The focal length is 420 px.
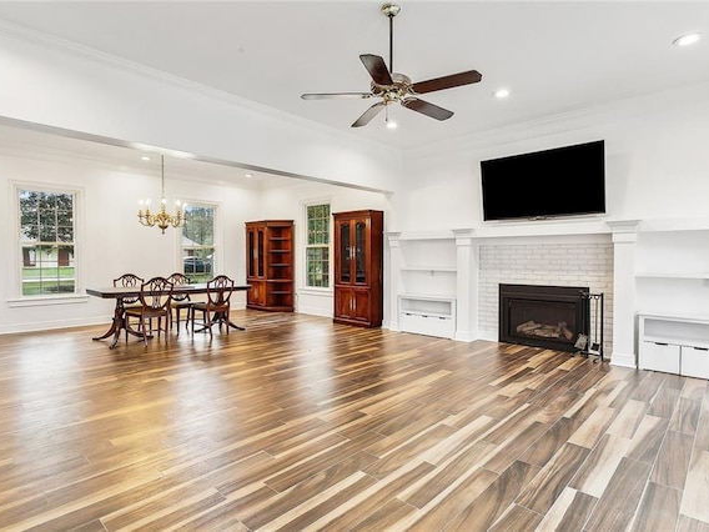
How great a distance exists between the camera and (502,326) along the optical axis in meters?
6.10

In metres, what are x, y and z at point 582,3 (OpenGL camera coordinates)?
(1.63, 1.89, -3.03)

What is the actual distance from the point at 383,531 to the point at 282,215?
8.48 meters

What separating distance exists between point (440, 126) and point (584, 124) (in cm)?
178

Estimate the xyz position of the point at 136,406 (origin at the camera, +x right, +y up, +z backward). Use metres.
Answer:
(-1.82, -1.17, -3.46)

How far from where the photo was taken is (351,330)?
7129 mm

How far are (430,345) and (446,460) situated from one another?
3.34 m

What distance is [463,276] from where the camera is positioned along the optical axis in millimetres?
6250

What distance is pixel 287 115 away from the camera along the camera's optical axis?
5.20 metres

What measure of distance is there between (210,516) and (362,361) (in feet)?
10.1

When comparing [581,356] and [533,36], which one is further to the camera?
[581,356]

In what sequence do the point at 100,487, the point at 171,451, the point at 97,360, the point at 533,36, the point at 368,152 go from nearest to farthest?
1. the point at 100,487
2. the point at 171,451
3. the point at 533,36
4. the point at 97,360
5. the point at 368,152

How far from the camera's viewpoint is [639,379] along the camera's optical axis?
4.32 meters

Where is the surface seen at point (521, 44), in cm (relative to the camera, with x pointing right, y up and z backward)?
(142, 190, -361)

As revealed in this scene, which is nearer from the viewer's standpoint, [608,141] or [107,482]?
[107,482]

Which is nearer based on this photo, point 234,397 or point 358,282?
point 234,397

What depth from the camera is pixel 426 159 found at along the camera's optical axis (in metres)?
6.84

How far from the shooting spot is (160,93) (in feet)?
13.4

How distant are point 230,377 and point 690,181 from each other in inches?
212

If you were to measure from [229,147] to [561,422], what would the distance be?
163 inches

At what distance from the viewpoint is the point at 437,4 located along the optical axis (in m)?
3.02

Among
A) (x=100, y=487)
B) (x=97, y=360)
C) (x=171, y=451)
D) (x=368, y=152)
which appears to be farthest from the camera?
(x=368, y=152)

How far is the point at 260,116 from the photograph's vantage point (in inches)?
196
